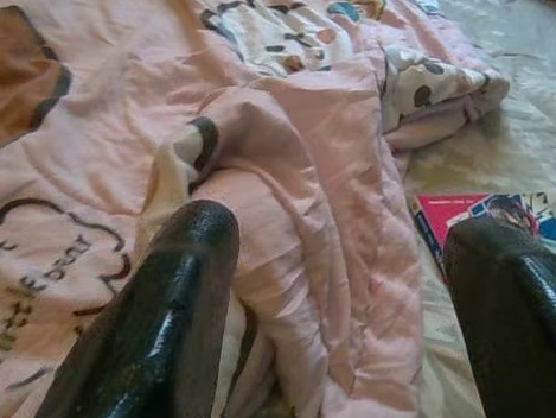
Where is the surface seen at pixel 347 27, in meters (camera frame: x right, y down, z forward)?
(0.089, -0.230, 0.603)

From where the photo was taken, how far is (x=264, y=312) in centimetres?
23.1

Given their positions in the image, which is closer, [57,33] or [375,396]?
[375,396]

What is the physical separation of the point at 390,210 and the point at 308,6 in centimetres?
38.5

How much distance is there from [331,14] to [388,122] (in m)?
0.265

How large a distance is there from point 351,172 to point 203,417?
25.5 cm

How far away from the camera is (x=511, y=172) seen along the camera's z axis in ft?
1.591

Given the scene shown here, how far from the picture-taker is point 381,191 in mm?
328

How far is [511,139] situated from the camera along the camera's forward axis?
53.4cm

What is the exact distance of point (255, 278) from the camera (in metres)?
0.229

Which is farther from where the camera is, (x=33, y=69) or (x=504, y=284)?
(x=33, y=69)

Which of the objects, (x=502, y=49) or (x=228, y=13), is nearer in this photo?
(x=228, y=13)

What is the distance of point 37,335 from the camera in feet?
0.823

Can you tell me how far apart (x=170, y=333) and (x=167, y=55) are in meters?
0.430

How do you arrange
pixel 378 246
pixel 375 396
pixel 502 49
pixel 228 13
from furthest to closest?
pixel 502 49 → pixel 228 13 → pixel 378 246 → pixel 375 396

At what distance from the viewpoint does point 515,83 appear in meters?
0.647

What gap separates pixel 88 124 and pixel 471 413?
334 mm

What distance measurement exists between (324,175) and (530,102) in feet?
1.457

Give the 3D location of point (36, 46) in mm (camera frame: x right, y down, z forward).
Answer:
(-201, -135, 410)

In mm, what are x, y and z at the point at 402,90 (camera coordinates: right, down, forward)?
(113, -107, 429)

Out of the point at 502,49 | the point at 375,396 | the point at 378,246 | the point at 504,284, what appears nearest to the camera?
the point at 504,284

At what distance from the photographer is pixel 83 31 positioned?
445mm

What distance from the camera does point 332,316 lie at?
27.7 centimetres
